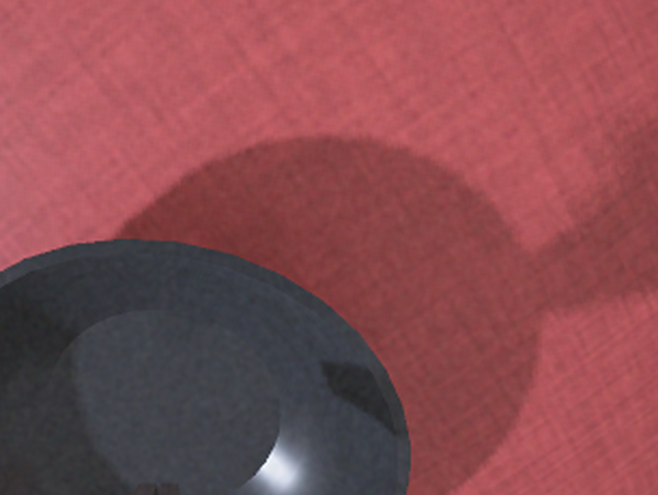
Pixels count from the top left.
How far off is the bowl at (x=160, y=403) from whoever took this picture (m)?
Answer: 0.173 metres.
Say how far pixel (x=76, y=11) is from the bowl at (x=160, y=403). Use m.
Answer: 0.104 metres.
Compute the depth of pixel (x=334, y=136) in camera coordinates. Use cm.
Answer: 16.0 centimetres.
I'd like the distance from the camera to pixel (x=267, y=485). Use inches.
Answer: 7.2 inches.
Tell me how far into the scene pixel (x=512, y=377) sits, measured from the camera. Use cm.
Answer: 19.0 centimetres.
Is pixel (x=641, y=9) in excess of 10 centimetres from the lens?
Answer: Yep.
